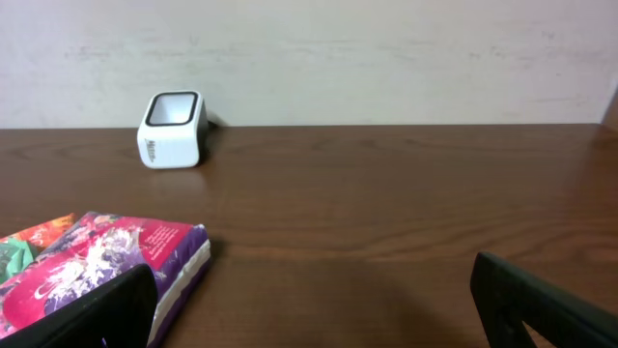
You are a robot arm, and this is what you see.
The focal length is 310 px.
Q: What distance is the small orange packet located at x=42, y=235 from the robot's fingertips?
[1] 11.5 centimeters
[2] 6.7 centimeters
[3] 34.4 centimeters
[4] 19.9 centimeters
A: 3
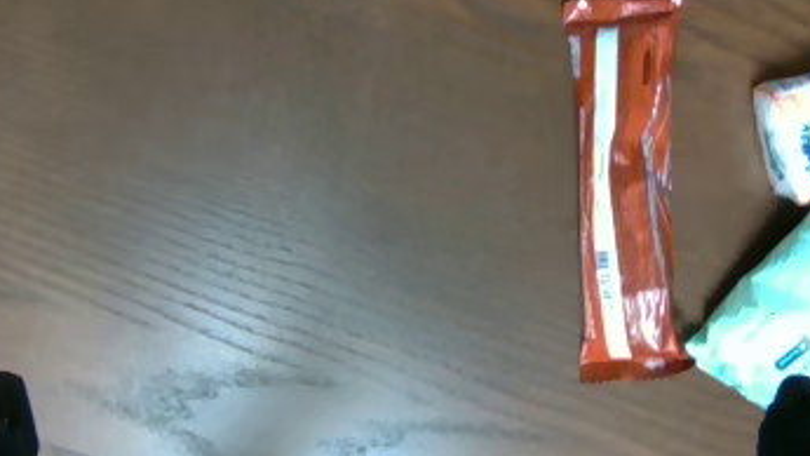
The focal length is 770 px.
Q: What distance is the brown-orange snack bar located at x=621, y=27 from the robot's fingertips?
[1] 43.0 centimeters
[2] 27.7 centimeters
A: 2
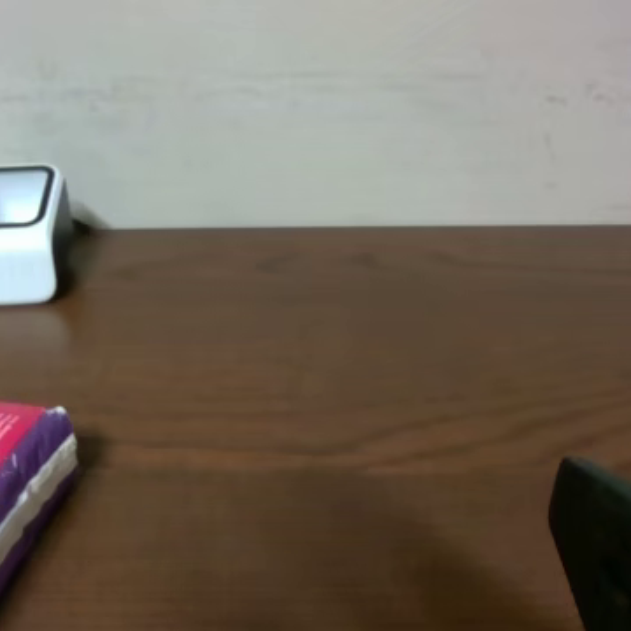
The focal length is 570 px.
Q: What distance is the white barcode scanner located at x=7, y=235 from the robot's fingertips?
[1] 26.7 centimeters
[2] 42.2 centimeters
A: 2
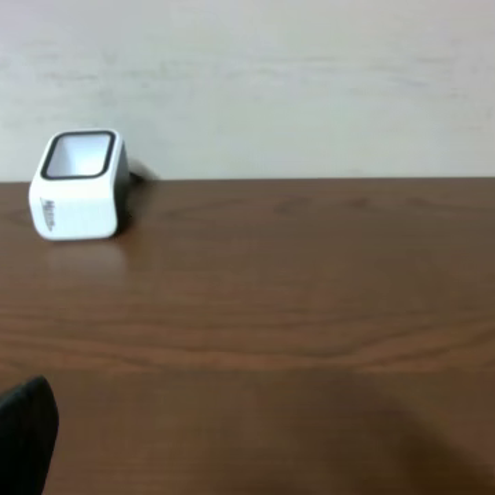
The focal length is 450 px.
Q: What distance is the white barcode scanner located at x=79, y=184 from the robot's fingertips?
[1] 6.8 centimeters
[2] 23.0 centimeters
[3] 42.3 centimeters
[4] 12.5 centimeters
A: 3
